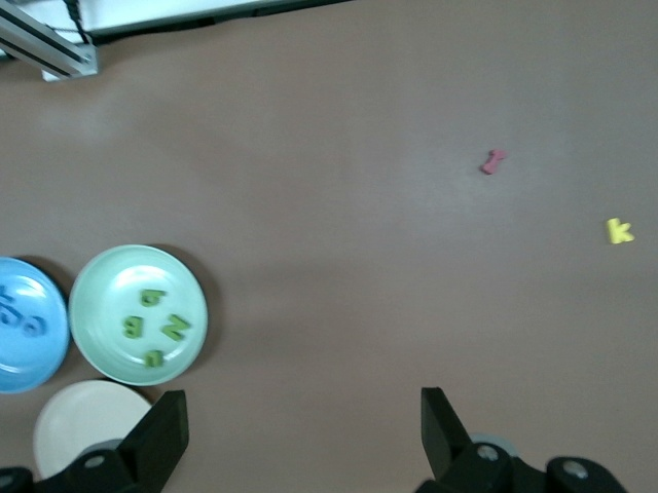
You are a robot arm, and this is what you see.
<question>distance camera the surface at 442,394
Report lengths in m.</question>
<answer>I'd estimate 0.135 meters.</answer>
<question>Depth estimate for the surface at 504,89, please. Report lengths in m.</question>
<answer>Looks like 0.521 meters.</answer>
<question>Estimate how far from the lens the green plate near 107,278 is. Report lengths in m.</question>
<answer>Its depth is about 0.569 meters.</answer>
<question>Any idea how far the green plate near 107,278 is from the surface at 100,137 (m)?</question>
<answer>It comes to 0.204 meters.</answer>
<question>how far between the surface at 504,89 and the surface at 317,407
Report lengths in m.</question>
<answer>Roughly 0.503 meters.</answer>
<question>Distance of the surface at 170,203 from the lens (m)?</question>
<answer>Approximately 0.564 meters.</answer>
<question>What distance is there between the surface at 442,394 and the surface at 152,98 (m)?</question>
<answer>My estimate is 0.576 meters.</answer>
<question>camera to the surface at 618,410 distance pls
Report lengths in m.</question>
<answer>About 0.530 meters from the camera.</answer>
